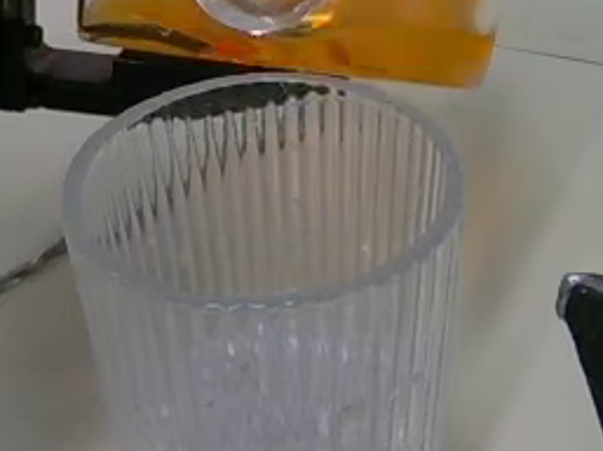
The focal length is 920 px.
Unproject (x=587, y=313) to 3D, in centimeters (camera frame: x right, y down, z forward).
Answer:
(3.0, 0.9, 10.2)

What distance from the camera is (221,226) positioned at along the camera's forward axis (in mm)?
190

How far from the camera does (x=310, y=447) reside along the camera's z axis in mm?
156

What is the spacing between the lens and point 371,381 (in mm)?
154

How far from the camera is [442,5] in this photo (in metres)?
0.19

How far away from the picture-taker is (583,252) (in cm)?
28.2

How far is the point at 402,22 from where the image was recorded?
0.19 meters

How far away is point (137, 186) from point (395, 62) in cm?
6.2

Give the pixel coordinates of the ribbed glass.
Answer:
(259, 374)

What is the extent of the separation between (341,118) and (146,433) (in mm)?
69

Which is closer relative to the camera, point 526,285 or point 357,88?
point 357,88

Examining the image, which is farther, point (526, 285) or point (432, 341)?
point (526, 285)

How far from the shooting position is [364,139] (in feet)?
0.58

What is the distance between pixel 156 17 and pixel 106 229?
5.2 cm

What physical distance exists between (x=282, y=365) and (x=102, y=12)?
0.09 metres

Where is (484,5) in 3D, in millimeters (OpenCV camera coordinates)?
(36, -44, 193)

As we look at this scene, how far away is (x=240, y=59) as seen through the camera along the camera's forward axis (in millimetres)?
198
